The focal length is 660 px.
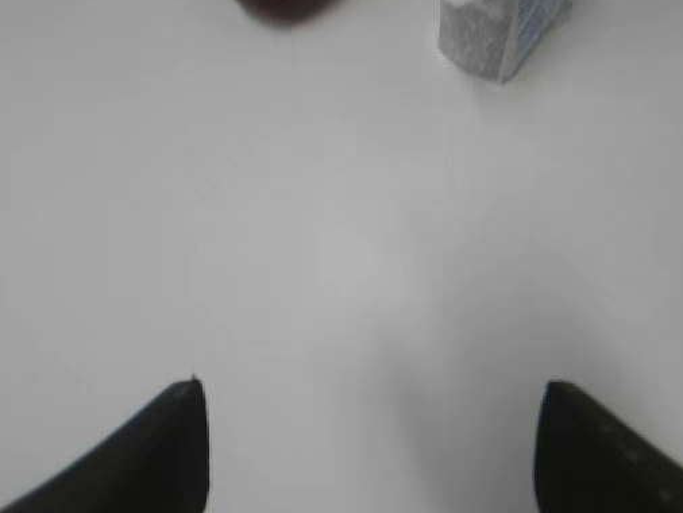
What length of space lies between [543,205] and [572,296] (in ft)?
0.15

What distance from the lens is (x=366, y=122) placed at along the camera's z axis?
13.82 inches

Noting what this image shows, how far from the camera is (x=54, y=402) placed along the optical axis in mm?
361

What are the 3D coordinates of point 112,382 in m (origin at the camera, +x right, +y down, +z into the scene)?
(-0.121, 0.067, 0.357)

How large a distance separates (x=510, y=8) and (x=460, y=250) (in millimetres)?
123

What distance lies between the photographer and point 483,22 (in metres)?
0.26

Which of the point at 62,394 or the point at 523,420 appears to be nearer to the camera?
the point at 523,420

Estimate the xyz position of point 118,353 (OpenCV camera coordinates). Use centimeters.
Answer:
(-11.9, 5.1, 35.8)

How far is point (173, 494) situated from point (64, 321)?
29.1 centimetres

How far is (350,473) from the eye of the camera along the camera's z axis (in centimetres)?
33.1

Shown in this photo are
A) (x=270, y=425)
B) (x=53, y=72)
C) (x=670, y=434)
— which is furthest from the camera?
(x=53, y=72)

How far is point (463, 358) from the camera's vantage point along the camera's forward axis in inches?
12.87

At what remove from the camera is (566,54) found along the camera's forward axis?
33.5cm

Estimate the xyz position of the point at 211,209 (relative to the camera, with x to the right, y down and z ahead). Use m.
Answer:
(-0.070, -0.025, 0.360)

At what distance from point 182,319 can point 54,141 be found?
126 mm

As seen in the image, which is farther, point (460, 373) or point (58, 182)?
point (58, 182)

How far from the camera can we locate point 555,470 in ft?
0.35

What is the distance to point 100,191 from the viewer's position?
371mm

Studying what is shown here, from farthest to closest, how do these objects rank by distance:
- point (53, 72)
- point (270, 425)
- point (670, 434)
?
point (53, 72) → point (270, 425) → point (670, 434)

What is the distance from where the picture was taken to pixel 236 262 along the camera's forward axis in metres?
0.35

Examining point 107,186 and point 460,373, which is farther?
point 107,186

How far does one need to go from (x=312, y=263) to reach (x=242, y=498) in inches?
4.89

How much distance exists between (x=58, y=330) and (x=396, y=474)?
0.20 meters
